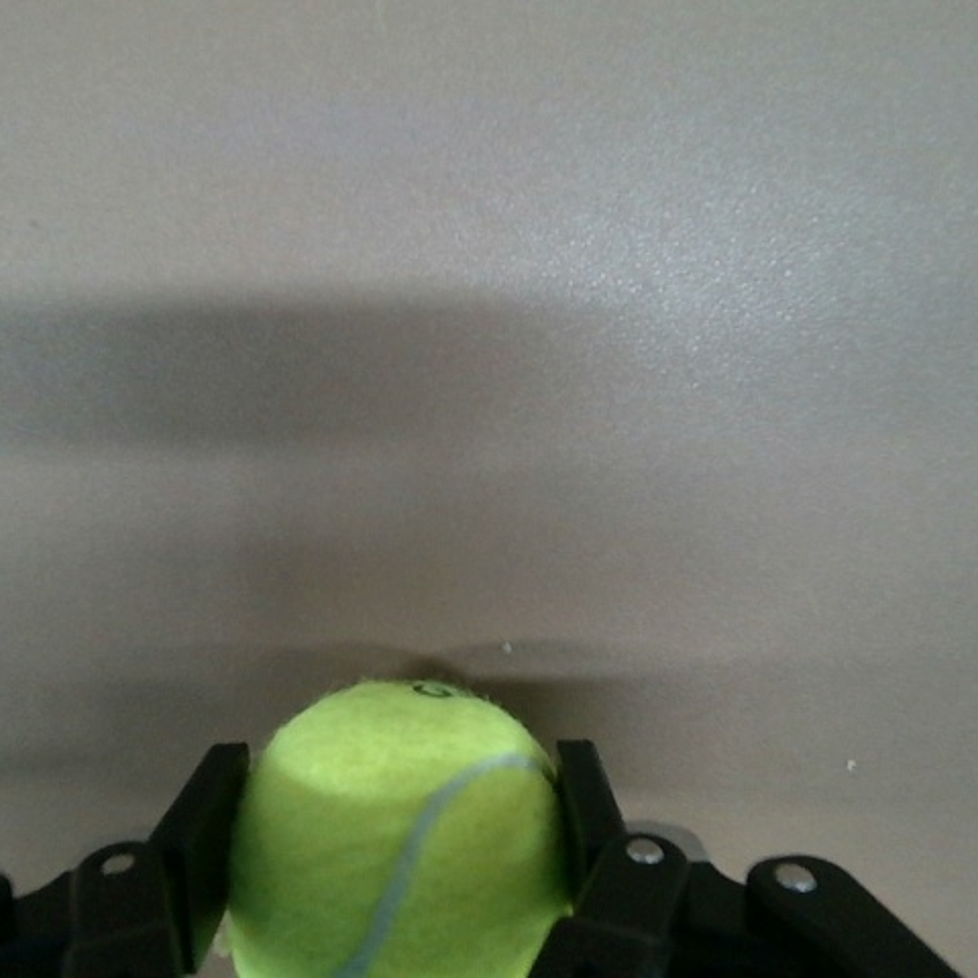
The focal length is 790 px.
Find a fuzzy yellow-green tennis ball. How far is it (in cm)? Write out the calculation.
Position in the image: (398, 834)
Edge pixels: (235, 830), (561, 830)
Apparent span = 561 - 235 = 326 px
Real span: about 5.5 cm
Depth = focal length * real span / apparent span = 790 * 5.5 / 326 = 13.3 cm
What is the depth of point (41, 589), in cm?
17.2
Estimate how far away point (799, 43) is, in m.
0.147
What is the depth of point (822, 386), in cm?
16.0
